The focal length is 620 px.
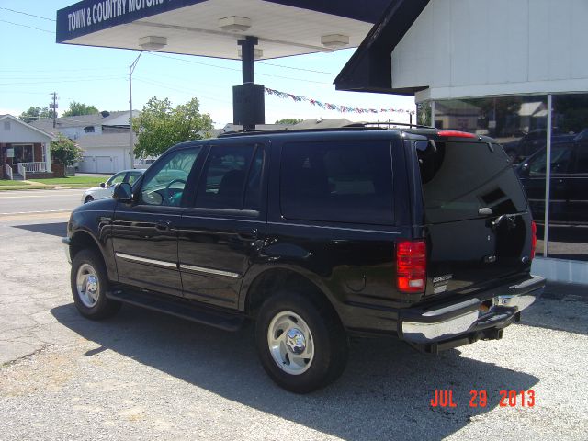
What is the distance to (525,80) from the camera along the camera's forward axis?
28.3ft

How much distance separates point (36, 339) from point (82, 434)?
241cm

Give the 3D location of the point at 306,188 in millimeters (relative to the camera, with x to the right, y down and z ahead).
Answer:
(96, -246, 4840)

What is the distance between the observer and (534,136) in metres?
8.75

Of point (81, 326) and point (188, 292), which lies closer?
point (188, 292)

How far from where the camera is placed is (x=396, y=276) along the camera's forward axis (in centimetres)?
412

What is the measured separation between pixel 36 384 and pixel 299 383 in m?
2.14

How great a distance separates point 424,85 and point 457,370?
5.58 m

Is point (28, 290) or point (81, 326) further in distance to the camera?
point (28, 290)

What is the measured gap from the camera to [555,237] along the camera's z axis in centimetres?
874

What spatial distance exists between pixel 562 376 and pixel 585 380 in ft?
0.58

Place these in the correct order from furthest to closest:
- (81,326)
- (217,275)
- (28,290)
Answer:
1. (28,290)
2. (81,326)
3. (217,275)

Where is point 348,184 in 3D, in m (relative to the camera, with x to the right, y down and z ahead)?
(0.40, -0.27, 4.55)

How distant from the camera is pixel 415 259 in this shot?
4102 mm

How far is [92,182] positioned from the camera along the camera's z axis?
4469 centimetres

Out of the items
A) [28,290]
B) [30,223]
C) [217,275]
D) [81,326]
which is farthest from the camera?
[30,223]

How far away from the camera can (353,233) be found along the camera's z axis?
4359 mm

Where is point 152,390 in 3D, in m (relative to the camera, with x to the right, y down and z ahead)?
(-1.11, 1.34, 4.89)

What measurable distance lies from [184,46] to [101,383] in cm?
1254

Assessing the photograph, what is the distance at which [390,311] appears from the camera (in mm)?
4172

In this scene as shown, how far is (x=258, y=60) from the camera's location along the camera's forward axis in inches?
699

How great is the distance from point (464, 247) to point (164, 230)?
273cm

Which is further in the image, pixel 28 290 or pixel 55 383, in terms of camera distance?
pixel 28 290
